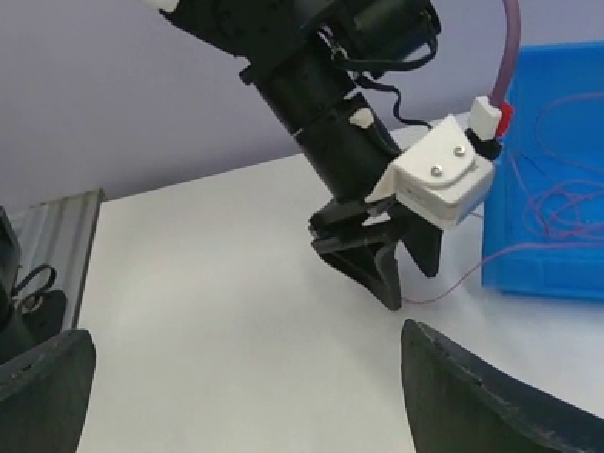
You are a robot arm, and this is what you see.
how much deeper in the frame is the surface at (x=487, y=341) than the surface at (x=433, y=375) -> 0.330 m
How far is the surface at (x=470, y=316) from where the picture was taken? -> 0.472 m
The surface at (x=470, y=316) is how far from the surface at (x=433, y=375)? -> 0.369 m
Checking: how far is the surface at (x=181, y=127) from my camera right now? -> 0.712 m
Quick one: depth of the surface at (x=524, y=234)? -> 0.532 m
